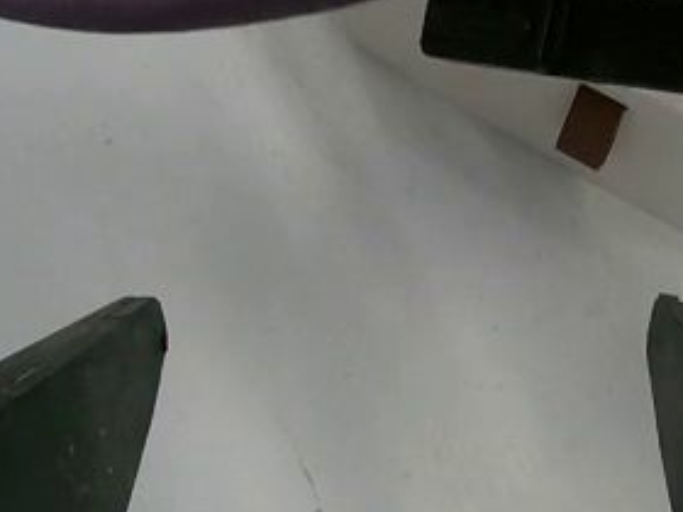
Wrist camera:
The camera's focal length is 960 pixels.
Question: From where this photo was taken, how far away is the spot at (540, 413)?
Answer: Around 367 millimeters

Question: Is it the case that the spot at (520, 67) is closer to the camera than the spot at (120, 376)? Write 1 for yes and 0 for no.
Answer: 0

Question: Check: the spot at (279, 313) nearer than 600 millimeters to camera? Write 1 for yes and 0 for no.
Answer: 1

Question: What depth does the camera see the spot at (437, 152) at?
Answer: Around 415 millimeters

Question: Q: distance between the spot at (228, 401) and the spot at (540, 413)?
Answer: Around 121 millimeters

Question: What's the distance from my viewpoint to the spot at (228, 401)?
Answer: Around 379 millimeters

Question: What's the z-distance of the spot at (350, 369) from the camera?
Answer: Around 379 millimeters

